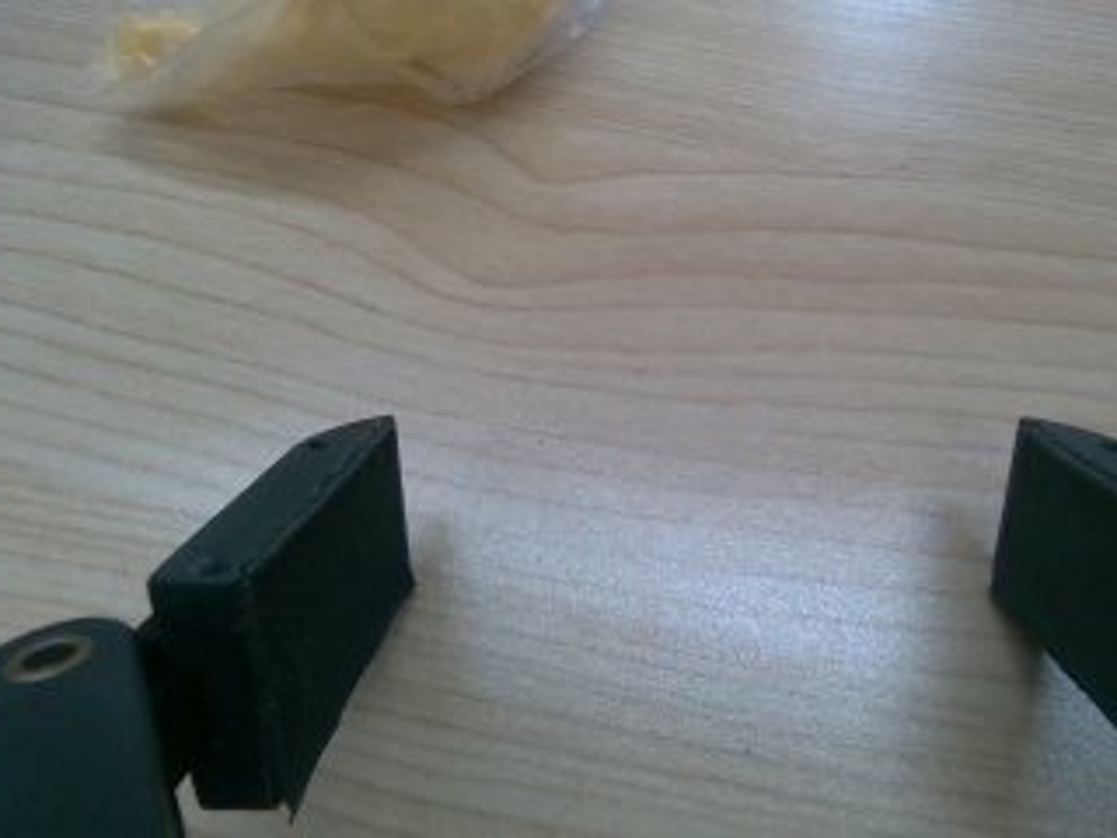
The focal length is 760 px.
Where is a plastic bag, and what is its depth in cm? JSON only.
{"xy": [452, 47], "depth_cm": 13.8}
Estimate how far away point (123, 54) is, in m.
0.156
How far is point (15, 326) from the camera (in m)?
0.123
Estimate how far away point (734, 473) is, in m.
0.111
